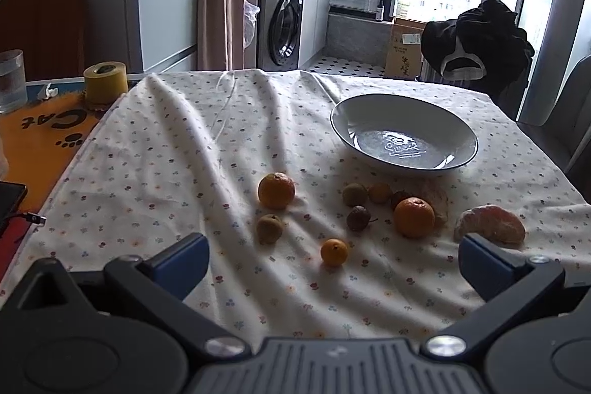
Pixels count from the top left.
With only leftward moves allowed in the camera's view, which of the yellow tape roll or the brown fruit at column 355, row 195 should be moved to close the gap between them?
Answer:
the brown fruit
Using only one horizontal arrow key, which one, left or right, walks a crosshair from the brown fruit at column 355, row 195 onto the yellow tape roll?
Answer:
left
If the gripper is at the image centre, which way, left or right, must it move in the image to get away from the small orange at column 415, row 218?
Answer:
left
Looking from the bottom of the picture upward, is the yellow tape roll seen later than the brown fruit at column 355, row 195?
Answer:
yes
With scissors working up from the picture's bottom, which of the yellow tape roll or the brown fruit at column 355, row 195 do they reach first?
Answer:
the brown fruit
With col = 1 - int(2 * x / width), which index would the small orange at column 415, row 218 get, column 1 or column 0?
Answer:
column 0
